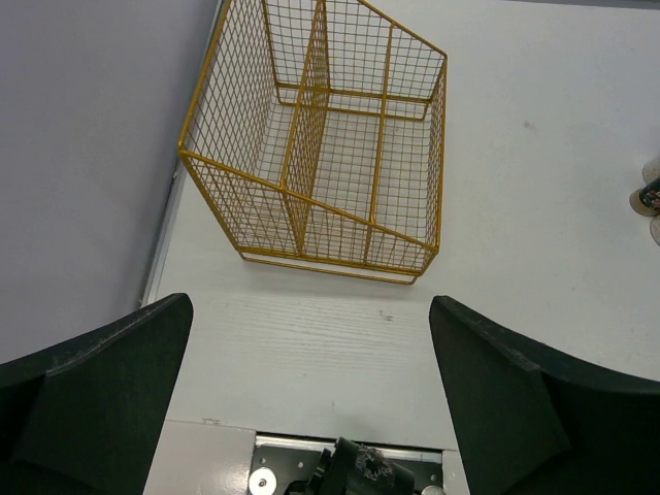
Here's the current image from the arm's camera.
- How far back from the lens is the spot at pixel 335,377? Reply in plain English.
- Roughly 460 mm from the viewpoint.
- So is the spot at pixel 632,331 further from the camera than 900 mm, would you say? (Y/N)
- N
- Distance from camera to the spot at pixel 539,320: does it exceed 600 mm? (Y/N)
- N
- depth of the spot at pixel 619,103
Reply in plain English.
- That's 588 mm.
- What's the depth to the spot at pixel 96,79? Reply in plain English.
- The camera is 416 mm from the spot at pixel 96,79.
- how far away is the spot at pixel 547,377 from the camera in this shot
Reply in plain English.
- It's roughly 72 mm from the lens.
